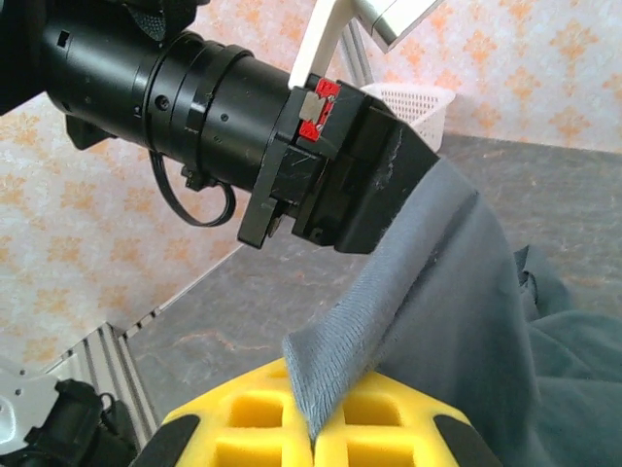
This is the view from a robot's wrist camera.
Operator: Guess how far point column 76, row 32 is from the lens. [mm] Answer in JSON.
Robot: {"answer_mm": 148}
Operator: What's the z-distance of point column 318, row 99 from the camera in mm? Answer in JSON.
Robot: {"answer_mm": 128}
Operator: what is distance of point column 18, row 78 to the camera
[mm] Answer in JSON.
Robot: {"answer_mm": 148}
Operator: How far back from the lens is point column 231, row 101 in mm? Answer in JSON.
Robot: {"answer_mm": 149}
